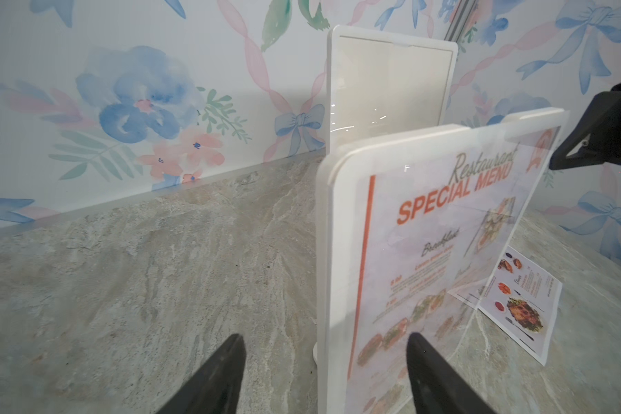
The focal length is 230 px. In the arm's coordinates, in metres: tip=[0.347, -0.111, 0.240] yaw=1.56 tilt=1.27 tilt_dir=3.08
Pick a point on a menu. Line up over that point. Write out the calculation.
Menu: pixel (445, 205)
Where the gripper would land: (313, 372)
Gap right in the image ~ 0.060 m
Gap up in the image ~ 0.059 m
Image right, in the arm's axes = (cos(yaw), sin(yaw)) = (cos(1.56), sin(1.56)) = (0.011, 1.000)
Image up, in the arm's axes = (-sin(yaw), cos(yaw)) = (-1.000, 0.011)
Move = gap right * image right + gap up * image up = 0.060 * (0.011, 1.000) + 0.059 * (-1.000, 0.011) = (-0.058, 0.061) m
New position = tip + move = (0.347, -0.111) + (-0.058, 0.061) = (0.289, -0.050) m
Distance to move = sqrt((-0.058)**2 + 0.061**2) = 0.084 m
Lined up before moving (within 0.02 m)? 0.084 >= 0.02, so no
